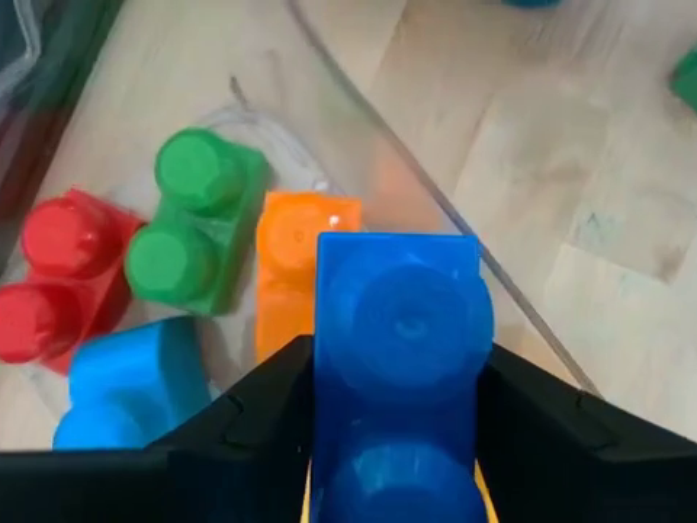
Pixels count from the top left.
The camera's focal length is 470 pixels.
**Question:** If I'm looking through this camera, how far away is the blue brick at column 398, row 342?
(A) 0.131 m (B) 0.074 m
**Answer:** B

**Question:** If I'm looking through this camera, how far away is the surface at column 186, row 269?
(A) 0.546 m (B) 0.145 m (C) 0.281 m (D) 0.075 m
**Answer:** B

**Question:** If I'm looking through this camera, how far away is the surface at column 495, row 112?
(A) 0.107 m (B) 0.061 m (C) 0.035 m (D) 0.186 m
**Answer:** D

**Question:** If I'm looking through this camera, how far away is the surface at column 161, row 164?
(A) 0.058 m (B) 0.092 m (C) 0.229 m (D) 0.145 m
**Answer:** D

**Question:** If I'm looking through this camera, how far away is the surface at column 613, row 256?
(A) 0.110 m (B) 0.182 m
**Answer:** B

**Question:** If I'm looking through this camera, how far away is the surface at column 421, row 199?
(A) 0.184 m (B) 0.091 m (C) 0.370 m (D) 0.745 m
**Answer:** A

